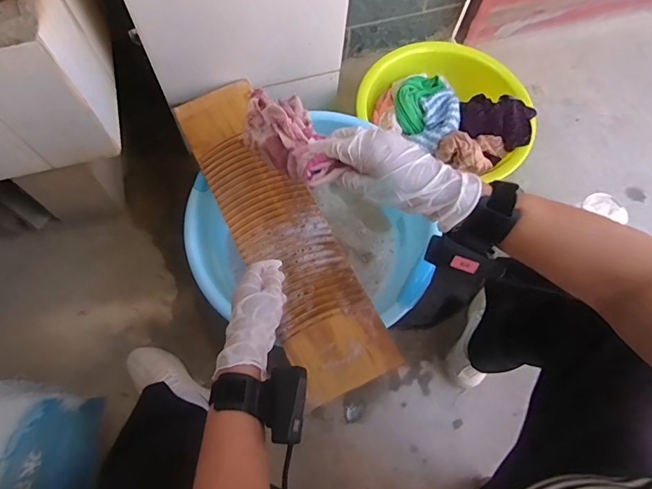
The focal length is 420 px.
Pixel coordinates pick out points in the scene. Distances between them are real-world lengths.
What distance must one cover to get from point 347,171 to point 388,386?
1.774ft

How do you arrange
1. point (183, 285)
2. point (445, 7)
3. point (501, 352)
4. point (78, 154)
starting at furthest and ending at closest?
point (445, 7) > point (183, 285) > point (501, 352) > point (78, 154)

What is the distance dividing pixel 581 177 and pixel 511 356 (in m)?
0.531

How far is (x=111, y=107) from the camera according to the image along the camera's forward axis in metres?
0.697

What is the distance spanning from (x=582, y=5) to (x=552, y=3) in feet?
0.278

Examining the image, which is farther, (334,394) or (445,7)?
(445,7)

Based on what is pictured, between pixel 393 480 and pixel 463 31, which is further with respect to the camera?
pixel 463 31

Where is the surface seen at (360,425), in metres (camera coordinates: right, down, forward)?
(0.061, 0.339, 0.794)

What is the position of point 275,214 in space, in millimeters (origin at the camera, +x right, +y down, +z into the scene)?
(-89, -52, 715)

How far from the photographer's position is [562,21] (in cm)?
107.7

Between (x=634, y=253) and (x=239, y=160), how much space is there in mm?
572

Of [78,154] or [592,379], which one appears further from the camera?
[78,154]

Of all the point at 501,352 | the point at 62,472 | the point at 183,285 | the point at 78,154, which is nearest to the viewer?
the point at 62,472

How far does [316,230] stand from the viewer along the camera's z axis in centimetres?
70.0

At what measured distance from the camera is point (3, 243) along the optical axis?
0.837m

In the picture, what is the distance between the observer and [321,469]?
755 mm

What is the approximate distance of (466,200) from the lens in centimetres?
38.3

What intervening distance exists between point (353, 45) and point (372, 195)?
75.9 cm

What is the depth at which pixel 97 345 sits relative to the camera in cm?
77.8

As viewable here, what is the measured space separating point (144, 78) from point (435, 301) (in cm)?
79.9

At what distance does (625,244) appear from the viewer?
36.3 cm

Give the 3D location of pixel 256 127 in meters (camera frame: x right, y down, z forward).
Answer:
(-0.106, -0.175, 0.616)

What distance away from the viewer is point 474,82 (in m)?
0.937
